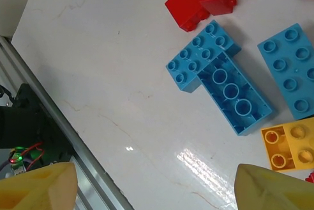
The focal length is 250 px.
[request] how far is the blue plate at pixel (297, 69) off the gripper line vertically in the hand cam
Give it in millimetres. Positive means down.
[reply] -5
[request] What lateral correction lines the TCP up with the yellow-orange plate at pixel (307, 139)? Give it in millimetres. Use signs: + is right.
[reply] +100
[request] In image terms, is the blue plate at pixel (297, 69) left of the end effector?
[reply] no
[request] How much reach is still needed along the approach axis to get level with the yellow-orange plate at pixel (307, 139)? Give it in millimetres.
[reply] 62
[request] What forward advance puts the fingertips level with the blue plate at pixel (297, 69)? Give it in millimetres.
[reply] 92
